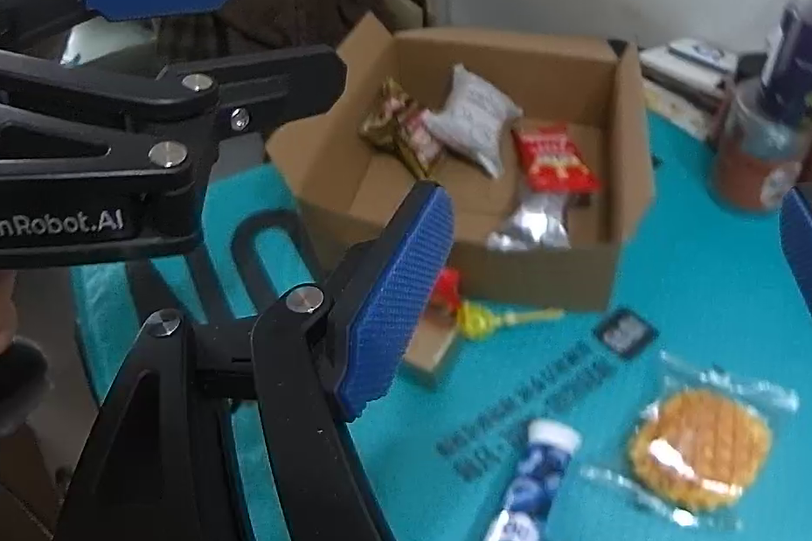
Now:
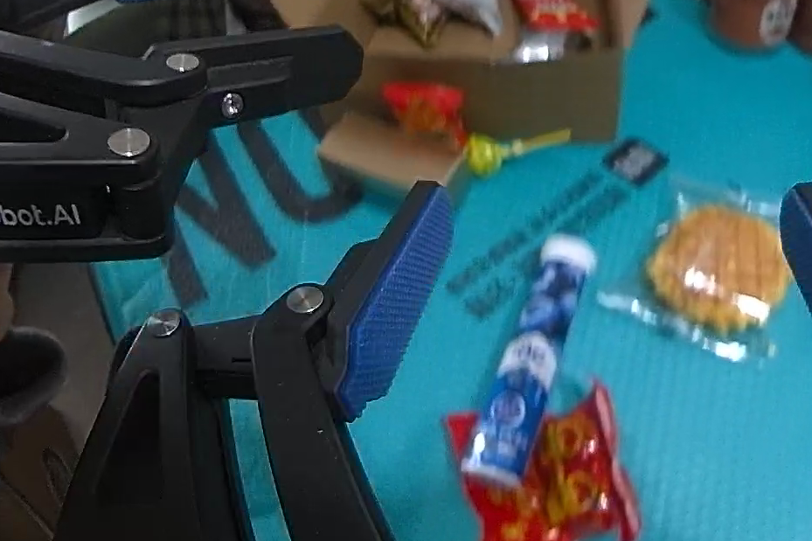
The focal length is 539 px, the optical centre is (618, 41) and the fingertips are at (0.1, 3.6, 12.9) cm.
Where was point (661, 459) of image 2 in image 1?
out of view
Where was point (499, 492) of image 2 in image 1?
out of view
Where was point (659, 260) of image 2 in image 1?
[640, 444]
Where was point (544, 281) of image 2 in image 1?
[531, 463]
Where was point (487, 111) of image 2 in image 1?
[482, 284]
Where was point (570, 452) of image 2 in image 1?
out of view
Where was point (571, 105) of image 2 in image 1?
[565, 291]
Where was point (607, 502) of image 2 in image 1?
out of view
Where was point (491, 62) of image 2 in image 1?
[489, 243]
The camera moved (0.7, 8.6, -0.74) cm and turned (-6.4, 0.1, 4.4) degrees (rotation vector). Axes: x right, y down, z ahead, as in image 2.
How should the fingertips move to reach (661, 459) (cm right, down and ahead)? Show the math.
In image 1: out of view, so can't triangulate
Estimated depth ≈ 20.8 cm
Right of the camera ≈ 2.1 cm
Down from the camera ≈ 20.8 cm
Offset = (right, down, depth) - fingertips = (2.1, 20.8, 20.8) - (0.1, 3.6, 12.9) = (2.0, 17.2, 7.9) cm
Between the fingers? no
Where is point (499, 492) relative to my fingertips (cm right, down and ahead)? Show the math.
In image 1: out of view, so can't triangulate
Estimated depth ≈ 17.7 cm
Right of the camera ≈ -5.4 cm
Down from the camera ≈ 20.6 cm
Offset = (right, down, depth) - fingertips = (-5.4, 20.6, 17.7) - (0.1, 3.6, 12.9) = (-5.5, 17.0, 4.8) cm
Between the fingers? no
